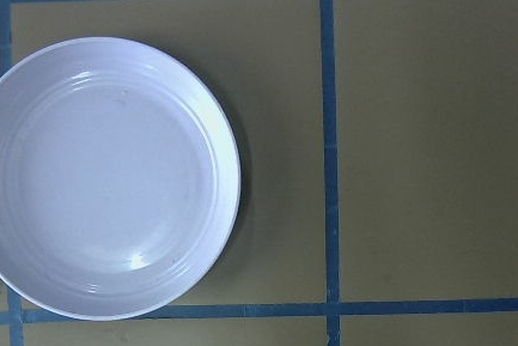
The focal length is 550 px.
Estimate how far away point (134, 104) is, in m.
0.41
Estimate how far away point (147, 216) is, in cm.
41.0
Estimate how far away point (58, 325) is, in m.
0.42
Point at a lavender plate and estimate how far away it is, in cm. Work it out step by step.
Position in the image: (101, 180)
Edge pixels: (100, 37), (100, 320)
Size in the image = 320 - 37 = 283 px
Physical size ≈ 19.8 cm
Depth = focal length · physical size / size in the image = 550 · 19.8 / 283 = 38.5 cm
